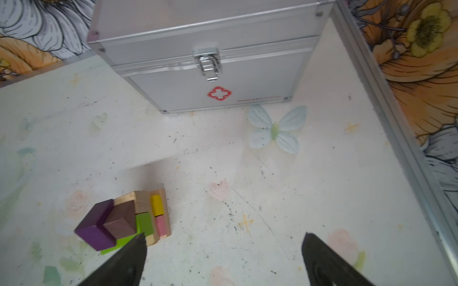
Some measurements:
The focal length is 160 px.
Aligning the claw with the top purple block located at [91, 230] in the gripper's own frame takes 6.2 inches to the left and 3.0 inches down.
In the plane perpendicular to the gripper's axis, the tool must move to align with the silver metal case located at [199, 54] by 1.0 inches to the left and 3.8 inches up.
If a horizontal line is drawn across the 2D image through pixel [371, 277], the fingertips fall above it.
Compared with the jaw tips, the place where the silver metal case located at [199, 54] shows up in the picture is higher.
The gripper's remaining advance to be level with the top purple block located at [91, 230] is 2.8 inches.
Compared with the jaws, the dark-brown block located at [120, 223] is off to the left.
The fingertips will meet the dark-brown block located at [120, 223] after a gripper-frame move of 4.9 inches to the left, 2.9 inches down and 3.0 inches forward.
